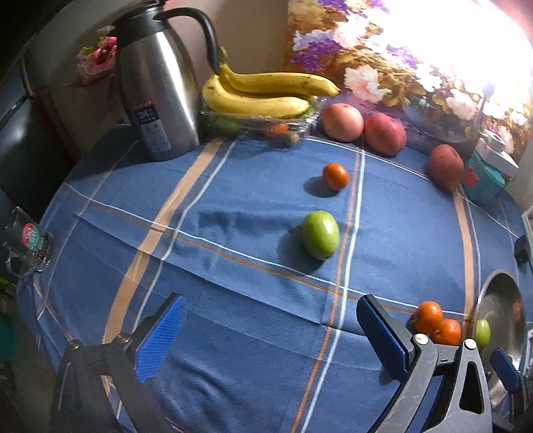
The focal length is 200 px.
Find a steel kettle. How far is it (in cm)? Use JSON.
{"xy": [158, 86], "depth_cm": 19.3}
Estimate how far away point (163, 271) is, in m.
0.206
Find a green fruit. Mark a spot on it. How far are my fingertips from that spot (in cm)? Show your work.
Where the fingertips would meet: pixel (269, 287), depth: about 13.1 cm
Green fruit: pixel (320, 235), depth: about 19.0 cm
Forward = object depth - fingertip depth = 19.0 - 13.1 = 5.9 cm
Right of the fingertips: about 4.9 cm
Down from the fingertips: about -3.4 cm
Distance = sqrt(forward^2 + right^2 + down^2) = sqrt(5.9^2 + 4.9^2 + (-3.4)^2) = 8.4 cm
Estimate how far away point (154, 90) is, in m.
0.195
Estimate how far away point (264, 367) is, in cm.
16.1
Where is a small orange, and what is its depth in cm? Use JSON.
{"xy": [335, 176], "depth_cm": 23.6}
